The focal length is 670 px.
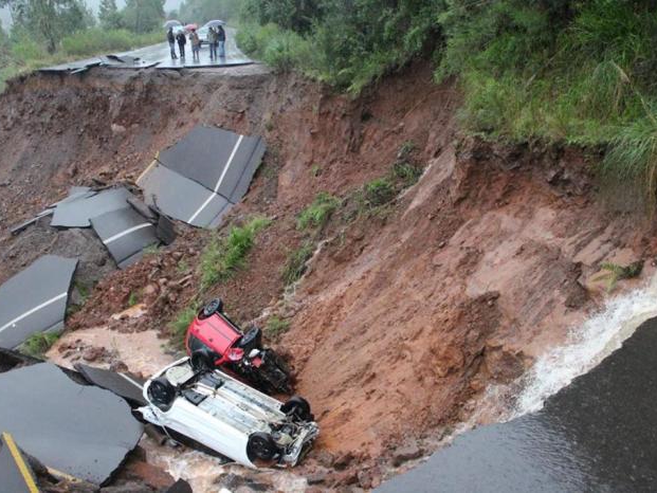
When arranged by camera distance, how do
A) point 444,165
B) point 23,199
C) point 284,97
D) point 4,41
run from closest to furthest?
point 444,165
point 284,97
point 23,199
point 4,41

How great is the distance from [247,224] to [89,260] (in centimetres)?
369

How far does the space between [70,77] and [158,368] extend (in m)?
14.9

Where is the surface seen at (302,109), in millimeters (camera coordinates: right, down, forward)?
(-615, -3193, 15737)

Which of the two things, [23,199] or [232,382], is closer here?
[232,382]

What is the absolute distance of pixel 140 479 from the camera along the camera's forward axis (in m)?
7.22

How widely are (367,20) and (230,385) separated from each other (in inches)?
325

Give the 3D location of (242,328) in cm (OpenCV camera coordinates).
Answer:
(-133, 128, 1055)

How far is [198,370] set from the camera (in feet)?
26.7

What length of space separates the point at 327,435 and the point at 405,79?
7.77 metres

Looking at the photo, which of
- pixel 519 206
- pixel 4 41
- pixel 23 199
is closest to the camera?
pixel 519 206

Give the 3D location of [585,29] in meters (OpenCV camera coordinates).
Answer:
(3.19, -2.69, 8.29)

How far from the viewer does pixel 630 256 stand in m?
6.28

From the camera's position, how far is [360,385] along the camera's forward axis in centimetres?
786

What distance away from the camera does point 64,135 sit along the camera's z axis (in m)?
21.7

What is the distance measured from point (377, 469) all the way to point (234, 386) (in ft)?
8.14

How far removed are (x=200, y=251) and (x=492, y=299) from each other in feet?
26.8

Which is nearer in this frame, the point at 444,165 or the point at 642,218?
the point at 642,218

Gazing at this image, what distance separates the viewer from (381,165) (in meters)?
12.3

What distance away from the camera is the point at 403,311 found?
8083 millimetres

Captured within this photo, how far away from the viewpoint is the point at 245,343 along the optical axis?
8.40 metres

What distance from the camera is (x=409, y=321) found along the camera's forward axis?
7.83m

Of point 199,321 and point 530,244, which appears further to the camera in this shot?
point 199,321
